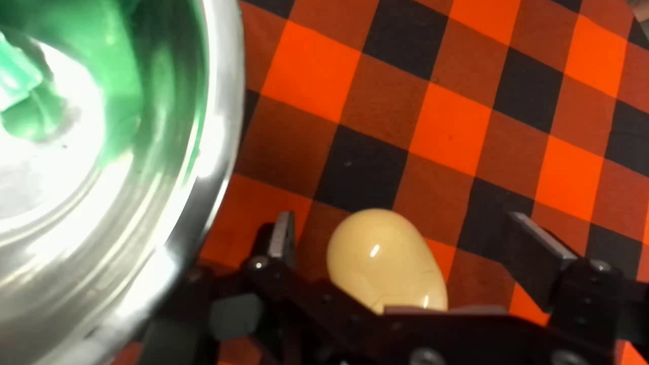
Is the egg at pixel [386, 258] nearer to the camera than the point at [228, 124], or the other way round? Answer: The point at [228, 124]
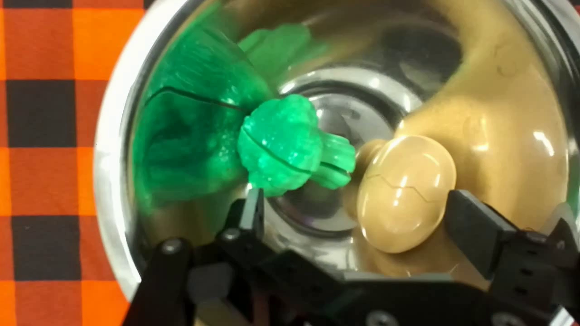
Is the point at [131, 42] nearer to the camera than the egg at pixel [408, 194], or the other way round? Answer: The point at [131, 42]
